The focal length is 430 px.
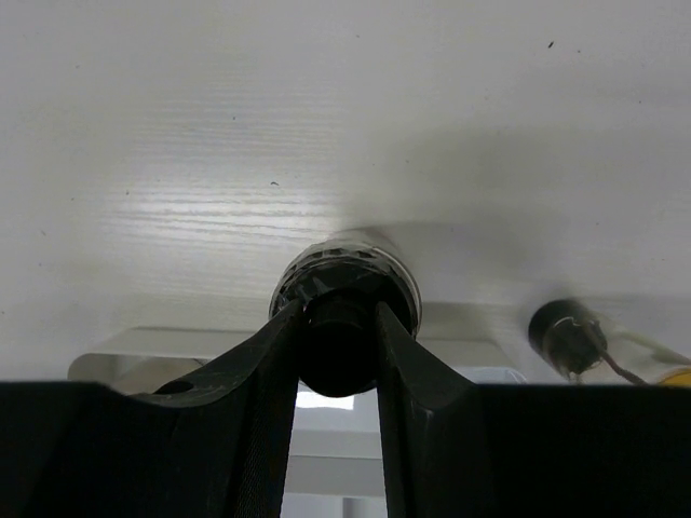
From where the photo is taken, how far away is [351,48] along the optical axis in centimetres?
25.4

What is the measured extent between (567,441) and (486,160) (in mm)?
247

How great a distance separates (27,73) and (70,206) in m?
0.085

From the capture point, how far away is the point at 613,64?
9.81 inches

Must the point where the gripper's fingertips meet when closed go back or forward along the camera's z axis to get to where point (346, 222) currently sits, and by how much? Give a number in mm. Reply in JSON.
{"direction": "forward", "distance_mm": 119}

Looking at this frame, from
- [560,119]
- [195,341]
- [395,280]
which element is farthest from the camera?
[195,341]

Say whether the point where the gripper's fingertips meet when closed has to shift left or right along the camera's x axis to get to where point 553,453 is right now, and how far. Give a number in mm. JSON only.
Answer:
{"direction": "right", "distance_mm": 21}

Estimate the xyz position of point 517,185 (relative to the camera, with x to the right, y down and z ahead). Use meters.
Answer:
(0.100, -0.044, 0.260)

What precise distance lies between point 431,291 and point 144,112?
0.213 meters

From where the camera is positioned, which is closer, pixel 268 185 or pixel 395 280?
pixel 395 280

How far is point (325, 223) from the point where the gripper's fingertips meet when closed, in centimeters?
12.6

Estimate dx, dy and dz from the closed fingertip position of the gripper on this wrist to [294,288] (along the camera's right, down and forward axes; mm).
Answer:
(-17, -7, 9)

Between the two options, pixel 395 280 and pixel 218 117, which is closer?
pixel 395 280

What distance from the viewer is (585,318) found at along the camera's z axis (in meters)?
0.236

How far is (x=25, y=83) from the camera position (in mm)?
264

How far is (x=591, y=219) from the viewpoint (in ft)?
0.857

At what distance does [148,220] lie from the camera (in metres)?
0.273

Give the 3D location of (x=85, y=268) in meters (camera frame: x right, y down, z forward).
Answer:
(-0.179, 0.008, 0.279)

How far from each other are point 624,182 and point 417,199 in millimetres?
127

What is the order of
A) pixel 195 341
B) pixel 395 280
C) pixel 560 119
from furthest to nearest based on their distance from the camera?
1. pixel 195 341
2. pixel 560 119
3. pixel 395 280

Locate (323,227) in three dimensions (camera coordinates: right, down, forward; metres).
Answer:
(-0.020, -0.018, 0.269)

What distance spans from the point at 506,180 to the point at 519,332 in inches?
3.85

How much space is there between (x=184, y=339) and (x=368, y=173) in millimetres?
163

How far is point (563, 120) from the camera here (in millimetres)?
254

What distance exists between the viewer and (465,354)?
0.872ft

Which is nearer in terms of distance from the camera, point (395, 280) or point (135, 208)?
point (395, 280)

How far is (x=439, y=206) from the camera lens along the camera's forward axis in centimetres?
26.4
